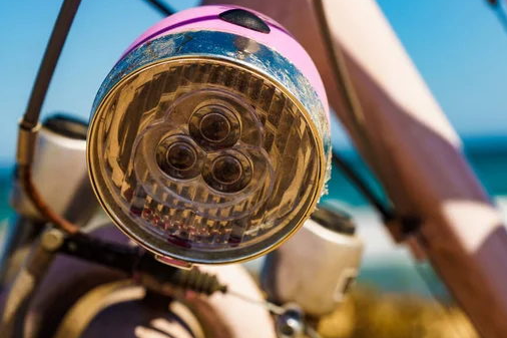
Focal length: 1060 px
Tell me how far into the scene the bicycle headlight located at (211, 136) sits, measured from the camera. (Unit: meters) -> ~0.330 m
Kindly provide the distance between the bicycle headlight located at (211, 136) and the surface at (295, 289). (Unit: meters) -> ~0.100 m
Which is at less depth: the surface at (295, 289) or the surface at (258, 221)? -> the surface at (258, 221)
Find the distance between the surface at (53, 285) and the camera. (Unit: meters) -> ~0.420 m
What's the distance from my viewpoint to the surface at (405, 140)? (Unit: meters) -> ~0.476 m
Find the distance between the surface at (53, 285) and the surface at (258, 221). (Unit: meters) -> ~0.125 m
